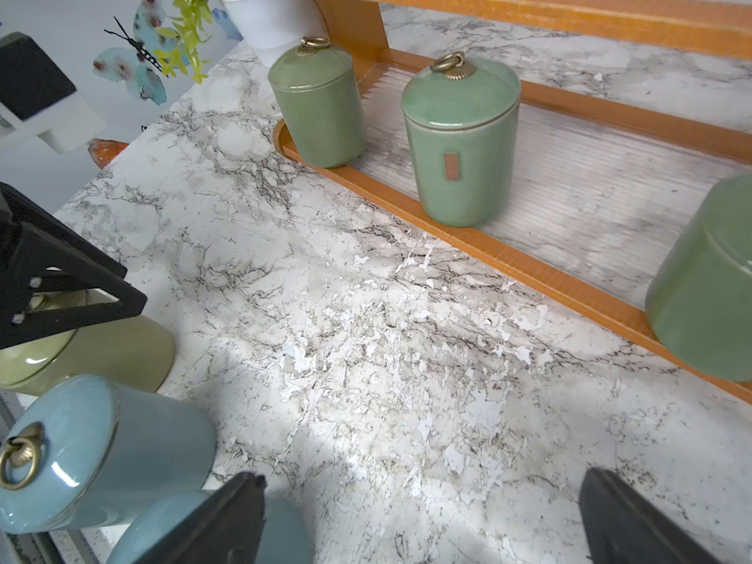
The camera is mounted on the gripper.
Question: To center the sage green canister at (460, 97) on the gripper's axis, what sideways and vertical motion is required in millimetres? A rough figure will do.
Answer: Approximately 22 mm to the right and 99 mm up.

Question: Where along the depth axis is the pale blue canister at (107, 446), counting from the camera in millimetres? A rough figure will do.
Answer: Estimated at 188 mm.

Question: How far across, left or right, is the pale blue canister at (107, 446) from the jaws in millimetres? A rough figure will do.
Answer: Something like 177 mm to the left.

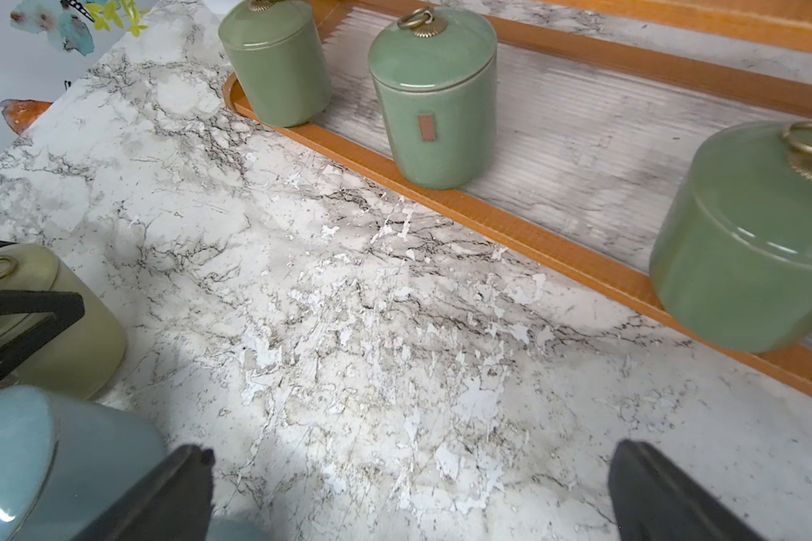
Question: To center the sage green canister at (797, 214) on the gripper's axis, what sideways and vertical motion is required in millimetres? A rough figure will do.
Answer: Approximately 145 mm to the right and 20 mm up.

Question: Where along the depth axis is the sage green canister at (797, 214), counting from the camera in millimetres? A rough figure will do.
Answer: Estimated at 161 mm.

